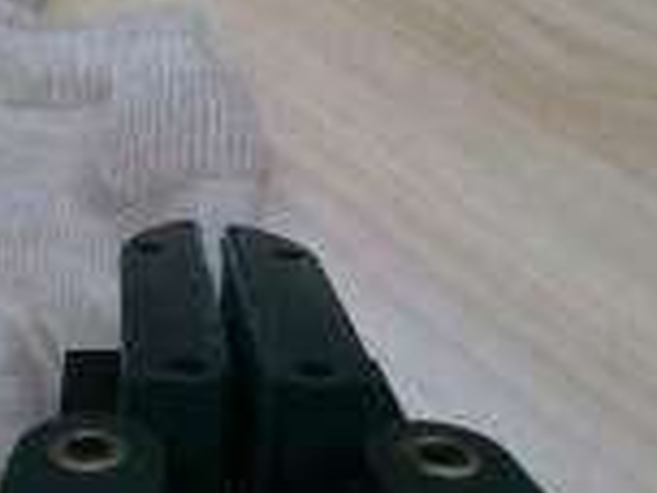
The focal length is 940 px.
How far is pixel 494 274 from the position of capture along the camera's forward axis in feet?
0.437

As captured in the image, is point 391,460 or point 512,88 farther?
point 512,88

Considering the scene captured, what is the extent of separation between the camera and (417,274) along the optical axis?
0.131m

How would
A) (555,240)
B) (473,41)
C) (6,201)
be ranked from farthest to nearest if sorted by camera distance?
1. (473,41)
2. (555,240)
3. (6,201)

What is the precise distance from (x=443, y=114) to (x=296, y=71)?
2.3 centimetres

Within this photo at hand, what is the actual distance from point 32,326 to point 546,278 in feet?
0.230

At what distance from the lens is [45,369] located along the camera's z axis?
0.312ft

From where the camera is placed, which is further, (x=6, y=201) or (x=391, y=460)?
(x=6, y=201)

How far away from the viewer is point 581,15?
165 mm

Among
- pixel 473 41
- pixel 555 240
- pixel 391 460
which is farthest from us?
pixel 473 41

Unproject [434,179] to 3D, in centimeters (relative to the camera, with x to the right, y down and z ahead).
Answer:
(1.4, -1.0, 14.1)

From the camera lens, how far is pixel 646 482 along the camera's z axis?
0.391 ft

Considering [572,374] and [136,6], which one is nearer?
[572,374]

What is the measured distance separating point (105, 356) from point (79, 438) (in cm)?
1.7

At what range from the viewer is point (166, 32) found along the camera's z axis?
13.2 cm

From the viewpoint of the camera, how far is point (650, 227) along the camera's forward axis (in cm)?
14.2

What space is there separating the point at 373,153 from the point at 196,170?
38 mm

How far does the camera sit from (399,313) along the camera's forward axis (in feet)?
0.418

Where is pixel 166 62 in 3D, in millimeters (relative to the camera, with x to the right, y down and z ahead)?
(-22, -25, 126)

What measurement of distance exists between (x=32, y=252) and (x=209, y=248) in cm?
2.1

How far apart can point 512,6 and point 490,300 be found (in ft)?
0.190

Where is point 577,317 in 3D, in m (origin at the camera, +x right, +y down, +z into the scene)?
(0.031, 0.009, 0.131)

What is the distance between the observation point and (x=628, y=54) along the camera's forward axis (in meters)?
0.161
